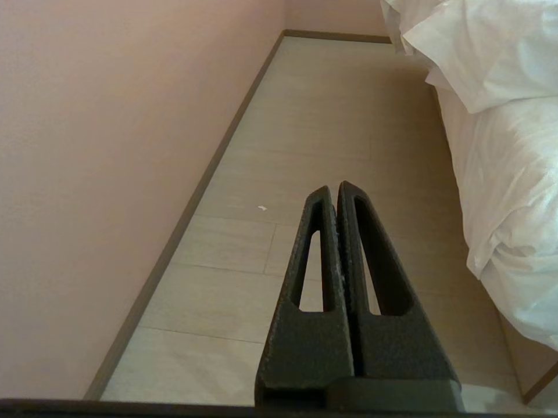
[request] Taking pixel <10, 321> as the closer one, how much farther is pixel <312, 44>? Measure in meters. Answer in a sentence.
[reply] The distance from the camera to pixel <312, 44> minus the distance to pixel <10, 321> comes out to 1.524 metres.
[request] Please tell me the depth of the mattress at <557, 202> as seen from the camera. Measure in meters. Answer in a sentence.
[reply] The camera depth at the mattress at <557, 202> is 0.430 metres.
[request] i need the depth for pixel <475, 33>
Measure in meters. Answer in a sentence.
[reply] In camera coordinates, pixel <475, 33> has a depth of 0.599 metres.
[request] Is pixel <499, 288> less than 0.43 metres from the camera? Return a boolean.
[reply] false
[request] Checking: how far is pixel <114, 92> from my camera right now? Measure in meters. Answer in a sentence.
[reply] The picture puts pixel <114, 92> at a depth of 0.715 metres.
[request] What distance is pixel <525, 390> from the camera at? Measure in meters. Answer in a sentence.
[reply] Pixel <525, 390> has a depth from the camera of 0.733 metres.
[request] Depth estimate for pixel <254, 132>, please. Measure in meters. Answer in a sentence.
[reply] The range from the camera to pixel <254, 132> is 1.459 metres.
